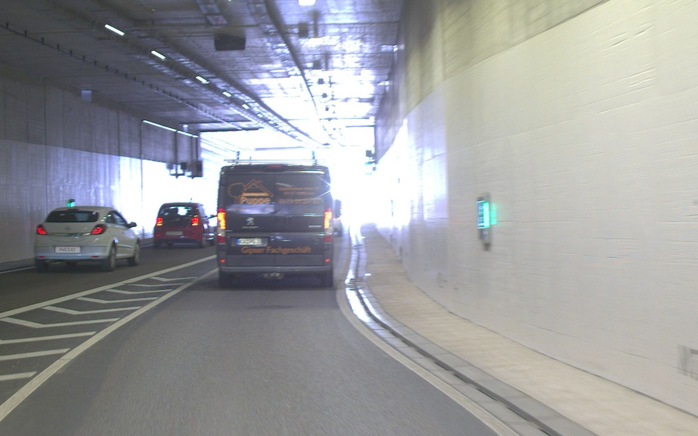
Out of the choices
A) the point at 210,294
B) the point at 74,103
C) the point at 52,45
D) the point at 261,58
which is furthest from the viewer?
the point at 74,103

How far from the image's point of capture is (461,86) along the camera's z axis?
17775 mm

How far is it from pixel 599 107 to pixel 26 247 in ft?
83.8

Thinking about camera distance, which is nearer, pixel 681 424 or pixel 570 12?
pixel 681 424

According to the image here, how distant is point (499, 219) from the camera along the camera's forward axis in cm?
1531

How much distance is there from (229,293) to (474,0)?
26.3 feet

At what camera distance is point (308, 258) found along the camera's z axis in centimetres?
2314

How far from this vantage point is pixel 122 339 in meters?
15.4

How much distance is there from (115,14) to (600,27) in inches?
592

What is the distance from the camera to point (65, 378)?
1207cm

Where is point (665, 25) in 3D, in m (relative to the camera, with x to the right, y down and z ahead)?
(2.24, -1.36, 9.83)

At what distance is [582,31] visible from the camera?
1189cm

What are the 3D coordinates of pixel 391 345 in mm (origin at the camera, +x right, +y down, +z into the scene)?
(454, 1344, 14680)

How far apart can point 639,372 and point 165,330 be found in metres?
7.27

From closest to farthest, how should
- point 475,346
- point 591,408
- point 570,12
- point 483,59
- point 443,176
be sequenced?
point 591,408 < point 570,12 < point 475,346 < point 483,59 < point 443,176

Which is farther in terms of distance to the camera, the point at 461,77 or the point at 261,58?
the point at 261,58

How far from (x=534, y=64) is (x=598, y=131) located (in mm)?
2272

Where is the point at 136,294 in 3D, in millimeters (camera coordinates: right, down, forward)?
(-3462, 1244, 22563)

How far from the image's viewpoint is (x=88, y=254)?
29.1 meters

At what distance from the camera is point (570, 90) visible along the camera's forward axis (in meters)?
12.4

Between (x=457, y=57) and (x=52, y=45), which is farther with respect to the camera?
(x=52, y=45)

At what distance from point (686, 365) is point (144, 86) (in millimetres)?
34095

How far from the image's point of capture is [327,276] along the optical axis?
931 inches
